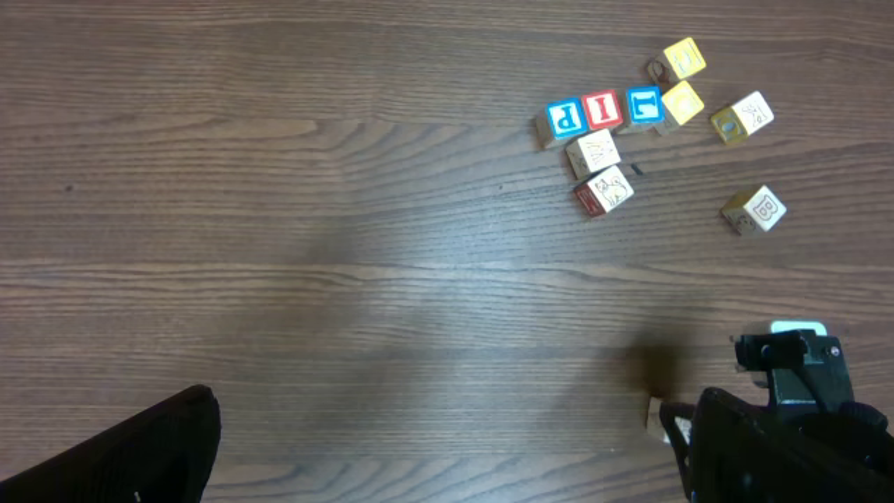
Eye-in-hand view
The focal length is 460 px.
Q1. How far is the pale wooden block located at (606, 189) beyond where the jaws currently end, along the gripper axis? Answer in cm.
A1. 29 cm

Q2. What's the remaining forward stroke to the yellow cube located at (678, 63)? Answer in cm.
A2. 35 cm

Q3. I'm trying to aim at the yellow cube located at (678, 63) — tell me the sideways and up/down shift. Answer in cm.
A3. right 20 cm, up 5 cm

Q4. Where's the pale wooden block located at (606, 189) relative to the claw, left or right?
A4. right

